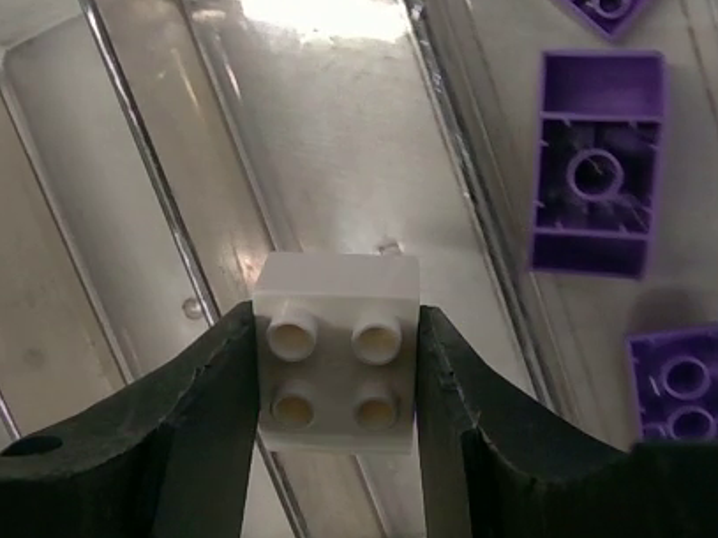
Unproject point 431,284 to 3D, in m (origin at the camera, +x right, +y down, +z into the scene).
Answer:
(0.025, 0.005, 0.240)

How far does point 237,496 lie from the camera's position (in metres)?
0.120

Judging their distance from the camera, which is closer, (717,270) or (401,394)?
(401,394)

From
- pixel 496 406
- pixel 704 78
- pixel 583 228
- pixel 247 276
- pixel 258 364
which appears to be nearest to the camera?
pixel 496 406

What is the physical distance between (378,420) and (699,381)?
0.116 meters

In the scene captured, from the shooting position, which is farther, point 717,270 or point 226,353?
point 717,270

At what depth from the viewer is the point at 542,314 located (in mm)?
234

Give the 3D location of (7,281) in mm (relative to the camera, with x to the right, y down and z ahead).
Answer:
(-139, 5, 274)

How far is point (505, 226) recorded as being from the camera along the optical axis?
22.9 centimetres

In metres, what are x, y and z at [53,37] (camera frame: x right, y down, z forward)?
(-0.109, -0.083, 0.243)

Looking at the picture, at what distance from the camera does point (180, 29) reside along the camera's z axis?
23.3 cm

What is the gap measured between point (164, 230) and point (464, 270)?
4.34 inches

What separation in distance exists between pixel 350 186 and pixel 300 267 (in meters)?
0.093

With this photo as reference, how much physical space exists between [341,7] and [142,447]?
0.179 meters

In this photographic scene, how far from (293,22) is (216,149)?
0.052 metres

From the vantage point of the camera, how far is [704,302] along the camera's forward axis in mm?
222

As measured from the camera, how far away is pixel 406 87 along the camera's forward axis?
0.732 feet

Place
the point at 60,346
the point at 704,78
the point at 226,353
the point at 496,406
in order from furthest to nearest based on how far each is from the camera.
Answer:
the point at 60,346 > the point at 704,78 > the point at 226,353 > the point at 496,406

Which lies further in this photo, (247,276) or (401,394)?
(247,276)

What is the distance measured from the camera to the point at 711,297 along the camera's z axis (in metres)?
0.221

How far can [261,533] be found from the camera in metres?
0.283

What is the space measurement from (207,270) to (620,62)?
0.513 feet

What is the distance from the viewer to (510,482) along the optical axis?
0.049 m
